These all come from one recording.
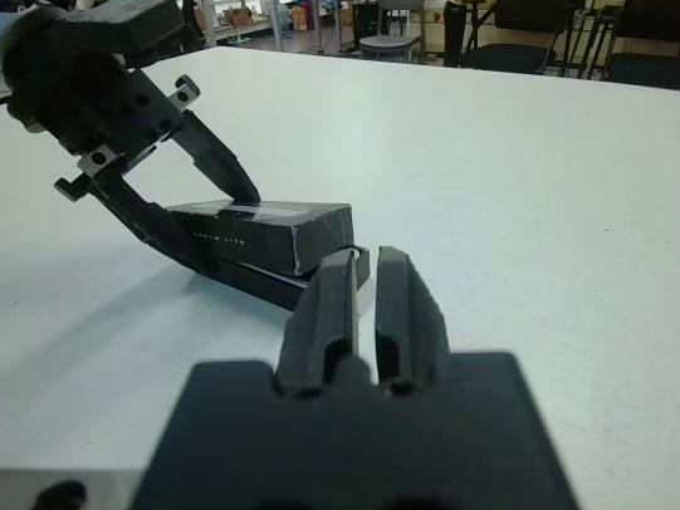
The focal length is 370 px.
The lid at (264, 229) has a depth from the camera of 19.1 cm.
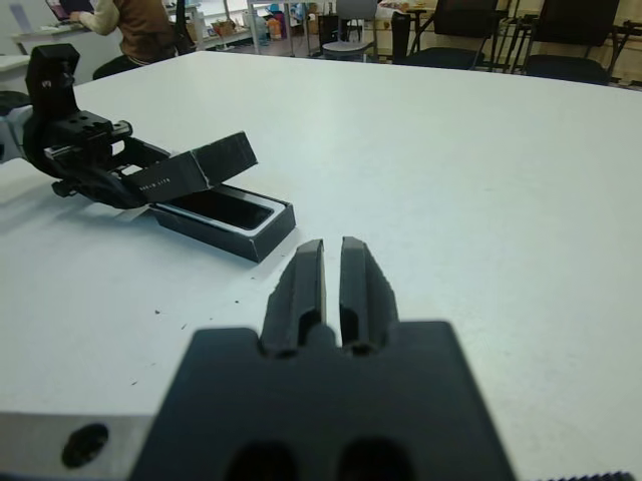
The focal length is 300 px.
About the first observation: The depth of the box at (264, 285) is 20.6 cm.
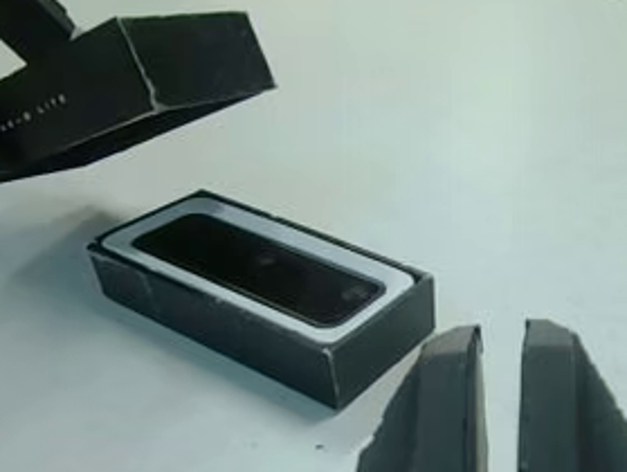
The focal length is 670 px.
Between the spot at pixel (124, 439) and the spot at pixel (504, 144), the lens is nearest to the spot at pixel (124, 439).
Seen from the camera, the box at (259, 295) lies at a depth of 20.1 cm.
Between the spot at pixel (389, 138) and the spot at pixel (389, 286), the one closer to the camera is the spot at pixel (389, 286).
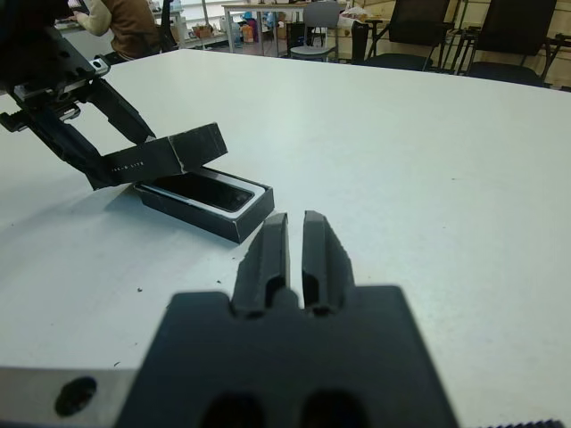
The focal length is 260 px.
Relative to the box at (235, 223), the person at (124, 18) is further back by 142.0 cm.
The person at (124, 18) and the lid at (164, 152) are 211.5 cm apart.
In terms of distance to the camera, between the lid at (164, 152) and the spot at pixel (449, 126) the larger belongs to the spot at pixel (449, 126).
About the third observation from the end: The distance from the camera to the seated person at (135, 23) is 159.8 cm.
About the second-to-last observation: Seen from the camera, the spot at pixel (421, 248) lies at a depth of 24.6 cm.
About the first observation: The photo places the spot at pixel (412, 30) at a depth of 238.6 cm.
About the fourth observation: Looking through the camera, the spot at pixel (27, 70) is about 17.5 cm away.
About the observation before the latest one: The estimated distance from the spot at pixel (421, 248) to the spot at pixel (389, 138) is 10.7 cm.
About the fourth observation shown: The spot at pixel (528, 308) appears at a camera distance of 13.8 cm.
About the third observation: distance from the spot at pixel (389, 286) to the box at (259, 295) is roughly 3.7 cm
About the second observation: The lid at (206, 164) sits 20.3 cm from the camera.
